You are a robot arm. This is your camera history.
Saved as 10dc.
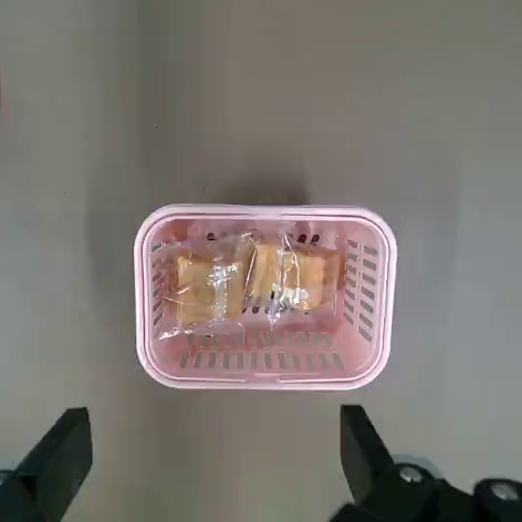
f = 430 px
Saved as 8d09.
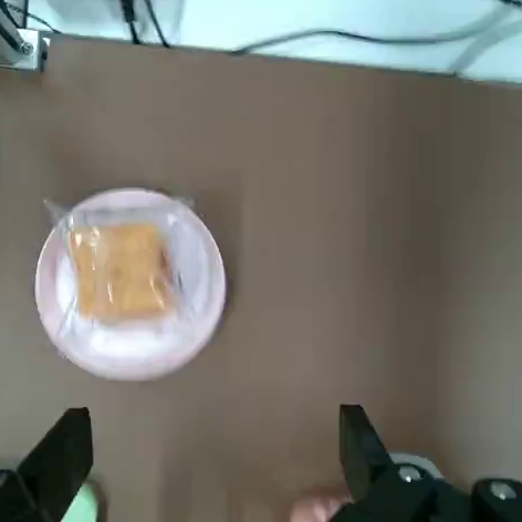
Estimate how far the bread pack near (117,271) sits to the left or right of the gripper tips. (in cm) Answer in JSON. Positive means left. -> {"left_cm": 9}
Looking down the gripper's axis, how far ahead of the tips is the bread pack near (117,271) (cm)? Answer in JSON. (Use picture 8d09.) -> {"value_cm": 20}
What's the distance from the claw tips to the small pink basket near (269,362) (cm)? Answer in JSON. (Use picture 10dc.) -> {"value_cm": 37}
